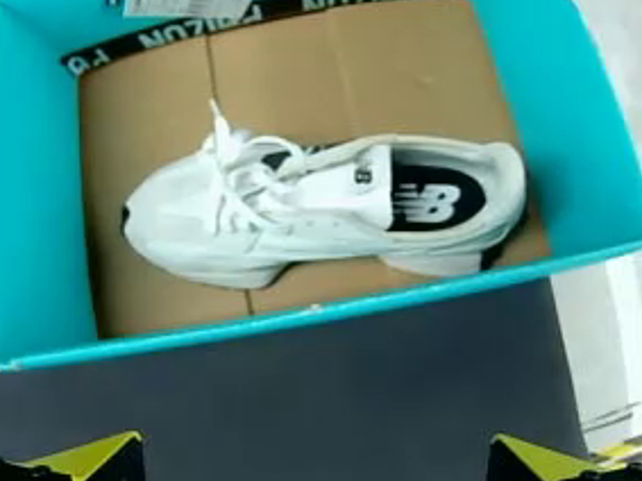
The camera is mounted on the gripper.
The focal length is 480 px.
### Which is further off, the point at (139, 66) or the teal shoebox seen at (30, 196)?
the point at (139, 66)

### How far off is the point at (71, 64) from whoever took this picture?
approx. 39.8 cm

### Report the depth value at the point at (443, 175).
approx. 34.1 cm

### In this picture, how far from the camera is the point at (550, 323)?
approx. 36.7 cm

